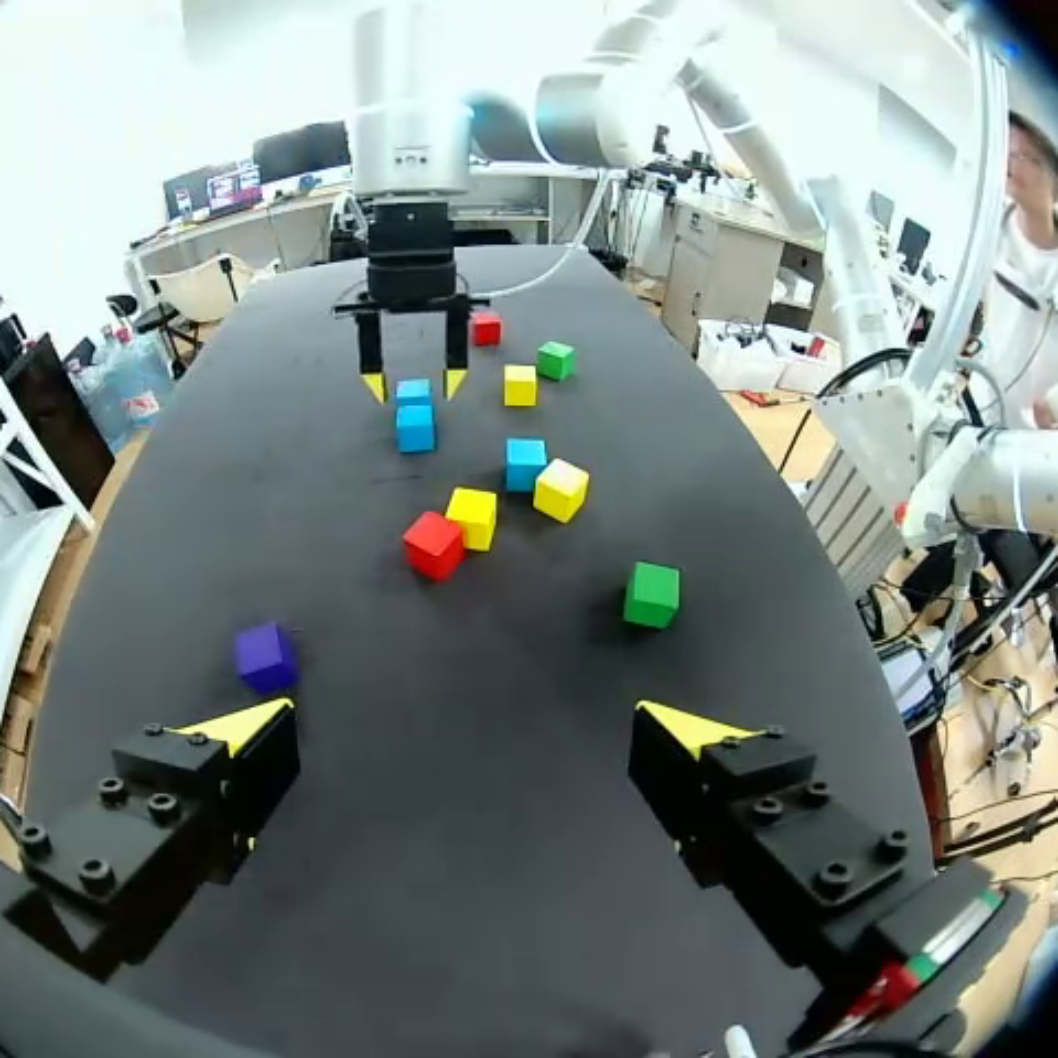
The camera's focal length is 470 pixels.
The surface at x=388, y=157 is 10 inches above the tabletop.
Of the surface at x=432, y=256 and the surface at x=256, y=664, the surface at x=256, y=664 is lower.
